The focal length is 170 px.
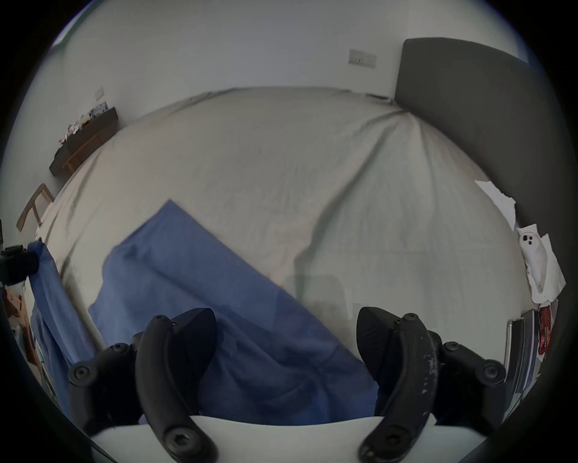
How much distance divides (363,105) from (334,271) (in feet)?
2.341

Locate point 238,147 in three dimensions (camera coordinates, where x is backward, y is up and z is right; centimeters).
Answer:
(-25.6, 14.0, -8.5)

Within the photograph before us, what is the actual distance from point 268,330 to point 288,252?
73 millimetres

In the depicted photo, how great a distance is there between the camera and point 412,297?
114 millimetres

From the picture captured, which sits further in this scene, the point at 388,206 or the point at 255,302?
the point at 388,206

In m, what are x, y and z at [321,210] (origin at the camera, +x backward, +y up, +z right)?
(-0.170, 0.022, 0.033)

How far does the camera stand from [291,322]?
0.093 m

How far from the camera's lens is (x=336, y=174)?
8.16 inches

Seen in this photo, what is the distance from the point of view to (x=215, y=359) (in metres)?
0.066

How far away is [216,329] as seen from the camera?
0.078 m

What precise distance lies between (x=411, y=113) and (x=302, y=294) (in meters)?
1.021

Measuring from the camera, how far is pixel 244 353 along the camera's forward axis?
0.228ft

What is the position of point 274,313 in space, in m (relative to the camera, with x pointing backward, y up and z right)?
(-0.110, -0.056, -0.010)

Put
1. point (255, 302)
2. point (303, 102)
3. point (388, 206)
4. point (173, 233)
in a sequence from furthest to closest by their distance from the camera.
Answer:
point (303, 102) > point (388, 206) > point (173, 233) > point (255, 302)

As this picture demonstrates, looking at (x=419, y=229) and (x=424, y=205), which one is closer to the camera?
(x=419, y=229)

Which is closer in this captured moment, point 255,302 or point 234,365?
point 234,365

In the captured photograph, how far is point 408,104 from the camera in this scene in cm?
62.9

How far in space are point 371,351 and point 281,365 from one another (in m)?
0.047

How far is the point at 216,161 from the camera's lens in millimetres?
232

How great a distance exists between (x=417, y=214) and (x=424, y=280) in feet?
0.283

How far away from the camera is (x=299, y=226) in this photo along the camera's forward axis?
15.7cm

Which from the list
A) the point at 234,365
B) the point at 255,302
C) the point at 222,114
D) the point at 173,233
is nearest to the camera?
the point at 234,365

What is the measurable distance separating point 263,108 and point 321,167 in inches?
14.23
